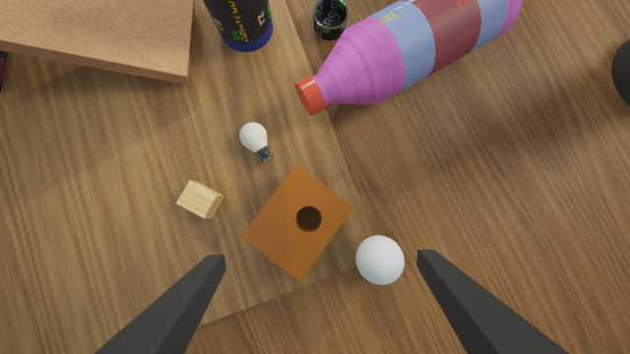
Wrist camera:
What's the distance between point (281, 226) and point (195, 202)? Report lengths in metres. 0.080 m.
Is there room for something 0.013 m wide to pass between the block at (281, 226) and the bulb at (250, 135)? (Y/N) Y.
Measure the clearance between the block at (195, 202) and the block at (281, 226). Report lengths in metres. 0.038 m.
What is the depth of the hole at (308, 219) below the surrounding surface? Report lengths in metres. 0.029 m.
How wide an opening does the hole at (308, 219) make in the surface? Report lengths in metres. 0.020 m.
